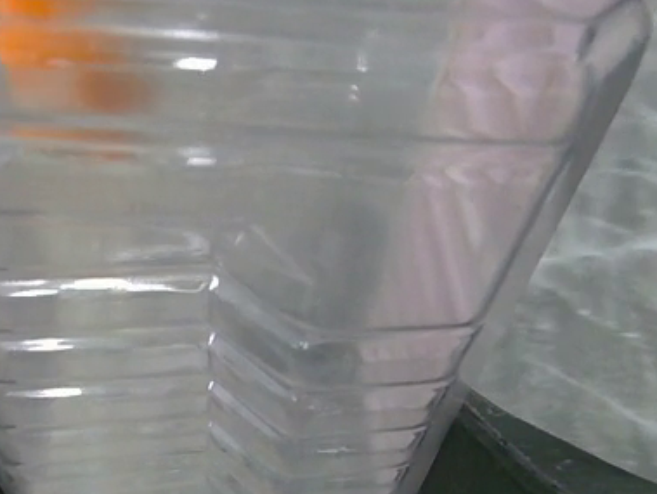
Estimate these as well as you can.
How far apart are point 380,463 and point 200,175 in real space, point to point? In millimetres, please. Format: JSON
=> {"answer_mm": 60}
Judge whether point 210,491 lies more than 70 mm away from the camera. Format: JSON
=> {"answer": true}
How far apart are point 233,221 and point 59,383 in real space, point to point? In millimetres, please. Format: JSON
=> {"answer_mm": 36}
How far into the scene is point 643,141, counting from the camera? In millimetres, please. Format: JSON
=> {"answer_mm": 276}
is point 380,463 more distant from the lens than point 59,383
Format: JSON
=> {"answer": true}
How far does point 200,175 lie from the point of view of this shot? In millimetres, please. Format: JSON
=> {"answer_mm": 76}
